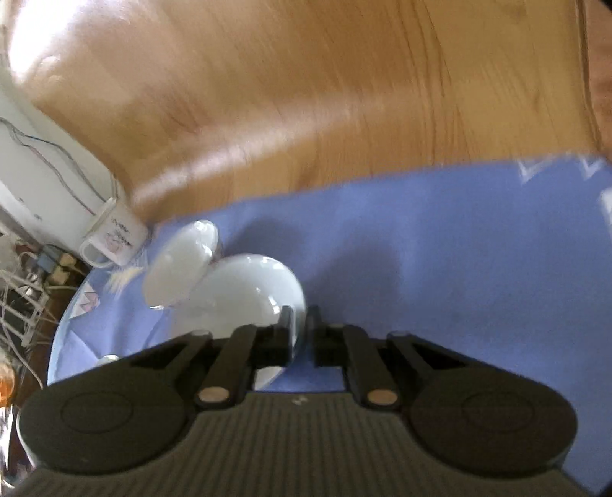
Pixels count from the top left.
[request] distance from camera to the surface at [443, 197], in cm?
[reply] That's 17.8 centimeters.
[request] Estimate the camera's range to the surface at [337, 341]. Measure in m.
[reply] The surface at [337, 341] sits about 0.094 meters away.
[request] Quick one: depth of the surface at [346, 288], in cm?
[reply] 17.4 centimeters, roughly.
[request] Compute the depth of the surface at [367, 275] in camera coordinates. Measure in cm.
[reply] Depth: 17.3 centimeters.
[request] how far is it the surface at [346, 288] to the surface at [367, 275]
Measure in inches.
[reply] The distance is about 0.6 inches.
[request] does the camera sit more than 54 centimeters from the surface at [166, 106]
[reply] no
